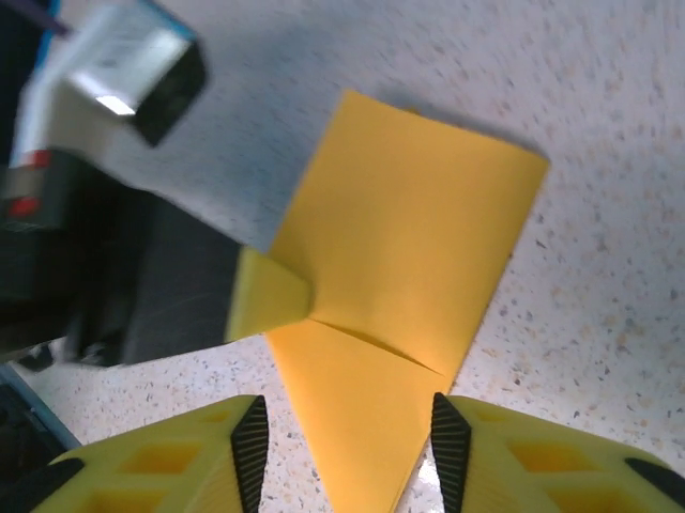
pre-approach end effector alignment for the paper @ (408, 213) (centimeters; count left and down as positive) ... (-2.5, -1.2)
the paper @ (408, 213) range from camera (centimeters) ... 17.8
